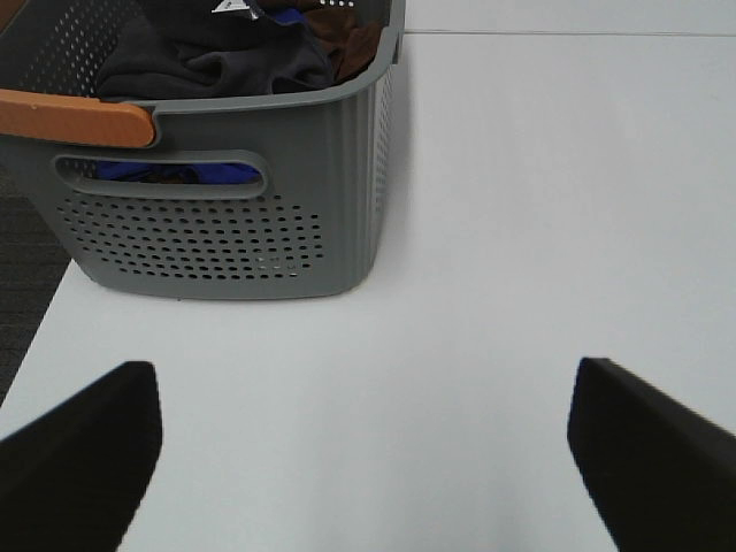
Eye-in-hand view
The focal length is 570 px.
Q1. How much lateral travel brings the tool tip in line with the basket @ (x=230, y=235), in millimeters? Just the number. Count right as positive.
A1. -85

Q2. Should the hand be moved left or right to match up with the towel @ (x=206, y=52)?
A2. left

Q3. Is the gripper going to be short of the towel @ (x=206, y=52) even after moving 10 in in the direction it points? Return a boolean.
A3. true

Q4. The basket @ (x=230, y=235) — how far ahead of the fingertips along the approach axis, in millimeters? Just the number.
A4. 249

